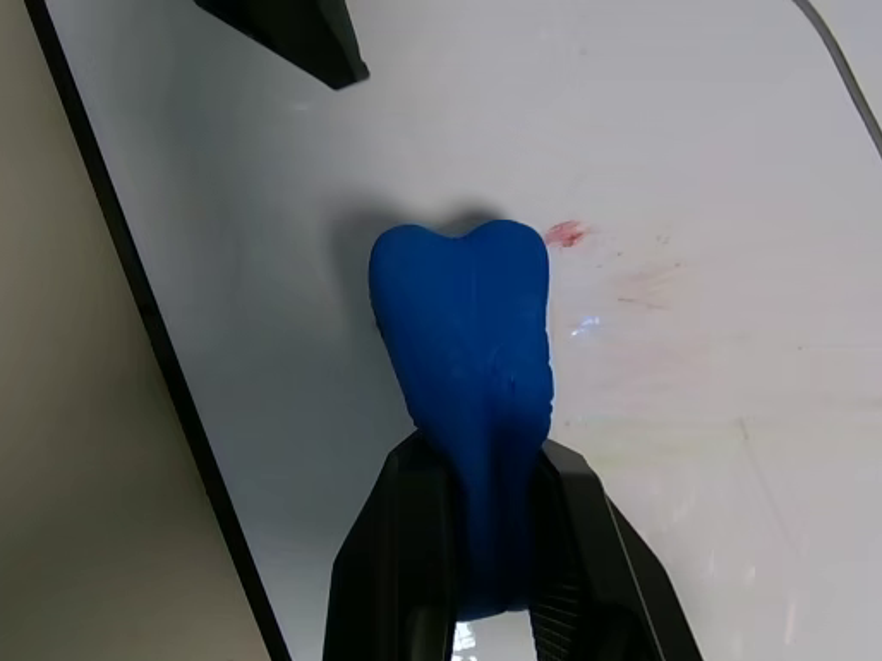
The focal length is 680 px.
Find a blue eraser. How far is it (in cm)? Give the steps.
Location: (459, 301)
Edges: (457, 238), (477, 617)
Apparent size = √((477 - 457)² + (617 - 238)²) = 380 px
True size ≈ 6.7 cm
Depth = focal length · true size / apparent size = 680 · 6.7 / 380 = 12.0 cm
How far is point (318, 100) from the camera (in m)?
0.15
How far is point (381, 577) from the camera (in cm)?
8.8
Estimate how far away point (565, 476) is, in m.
0.11
